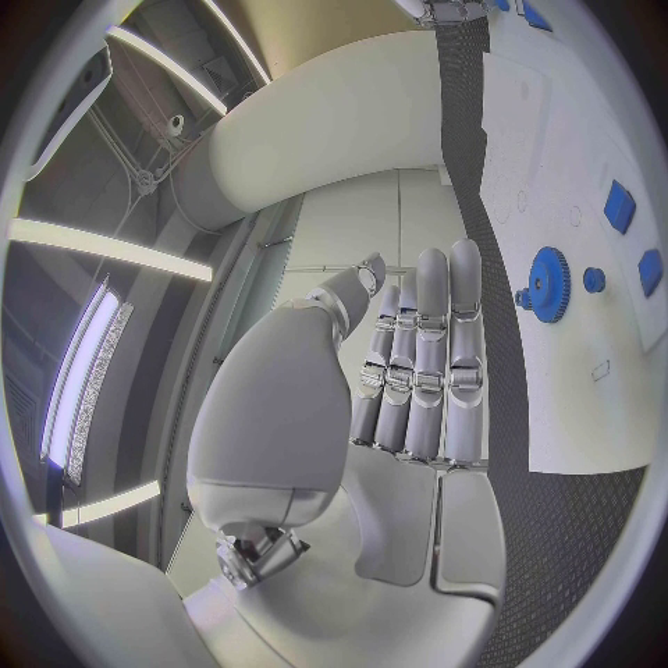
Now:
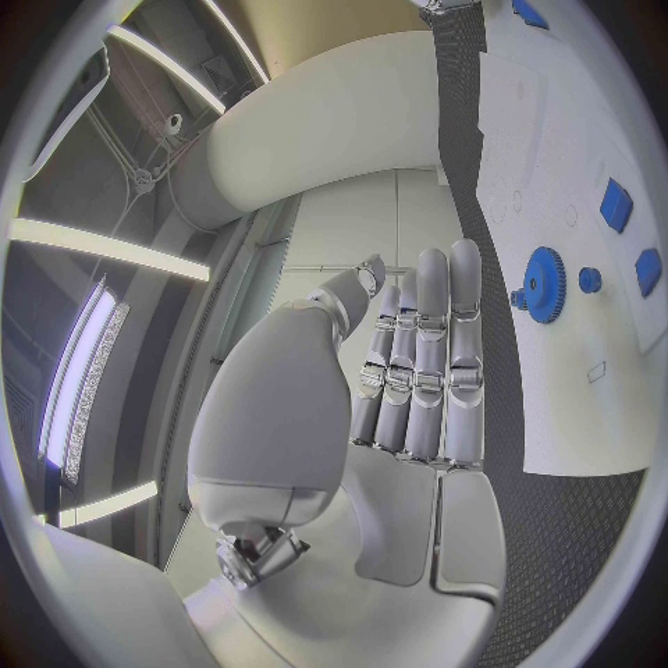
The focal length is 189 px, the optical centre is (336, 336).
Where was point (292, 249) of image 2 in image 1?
[295, 249]
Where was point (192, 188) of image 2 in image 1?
[195, 189]
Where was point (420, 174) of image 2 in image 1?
[423, 174]
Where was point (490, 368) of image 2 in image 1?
[494, 367]
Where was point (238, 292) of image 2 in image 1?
[241, 293]
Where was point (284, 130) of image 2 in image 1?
[286, 130]
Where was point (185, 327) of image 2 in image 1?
[188, 328]
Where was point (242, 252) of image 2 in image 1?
[245, 253]
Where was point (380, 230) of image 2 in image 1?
[383, 230]
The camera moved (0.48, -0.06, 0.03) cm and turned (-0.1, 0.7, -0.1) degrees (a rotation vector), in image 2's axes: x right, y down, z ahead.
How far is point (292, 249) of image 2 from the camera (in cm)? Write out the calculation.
Match in image 1: (295, 249)
Lens distortion: too large to triangulate
Depth by eye: about 140.4 cm
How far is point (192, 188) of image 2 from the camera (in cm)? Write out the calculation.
Match in image 1: (195, 189)
Lens distortion: too large to triangulate
Depth by eye: about 109.7 cm
